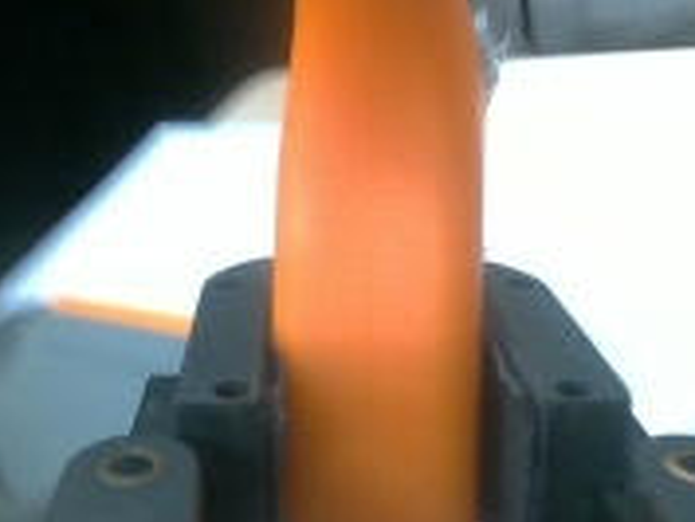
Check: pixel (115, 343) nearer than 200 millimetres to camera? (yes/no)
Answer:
No.
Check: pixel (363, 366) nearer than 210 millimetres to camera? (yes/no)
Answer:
Yes.
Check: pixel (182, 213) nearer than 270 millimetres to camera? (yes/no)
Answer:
No.
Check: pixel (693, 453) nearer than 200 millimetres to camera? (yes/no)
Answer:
Yes.
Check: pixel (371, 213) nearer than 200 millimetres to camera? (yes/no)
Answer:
Yes.
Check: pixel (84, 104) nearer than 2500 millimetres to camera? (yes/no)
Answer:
Yes.
